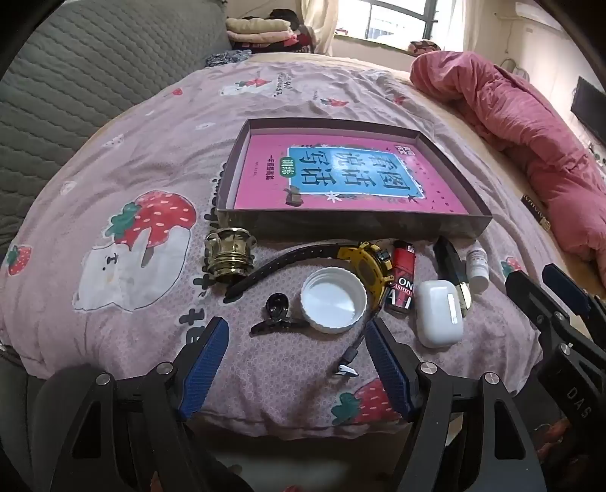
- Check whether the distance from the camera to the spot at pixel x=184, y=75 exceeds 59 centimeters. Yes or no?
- Yes.
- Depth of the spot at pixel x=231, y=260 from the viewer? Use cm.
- About 16.9 centimeters.
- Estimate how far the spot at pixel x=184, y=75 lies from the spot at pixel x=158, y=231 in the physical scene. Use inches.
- About 42.3 inches.
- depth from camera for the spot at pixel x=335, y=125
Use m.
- About 0.331 meters.
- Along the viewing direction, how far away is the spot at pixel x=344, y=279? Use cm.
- About 18.7 centimeters.
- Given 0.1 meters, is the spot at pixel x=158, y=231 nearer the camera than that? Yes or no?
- No.
